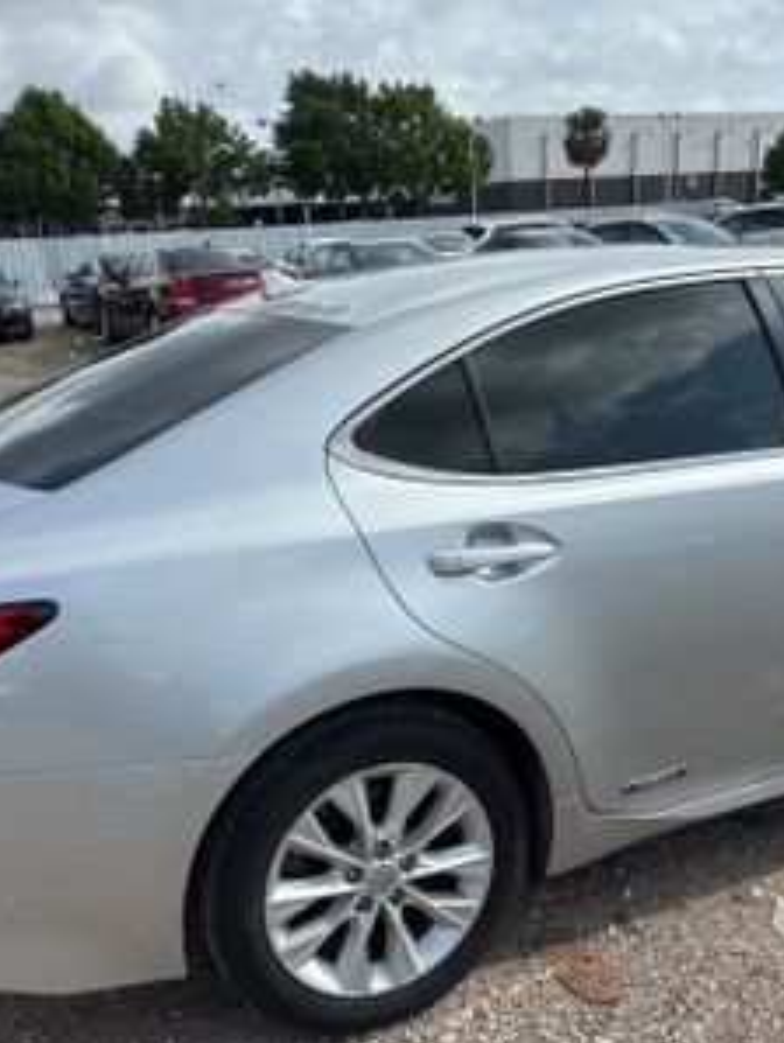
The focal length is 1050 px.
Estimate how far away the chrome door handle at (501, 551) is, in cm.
195.2
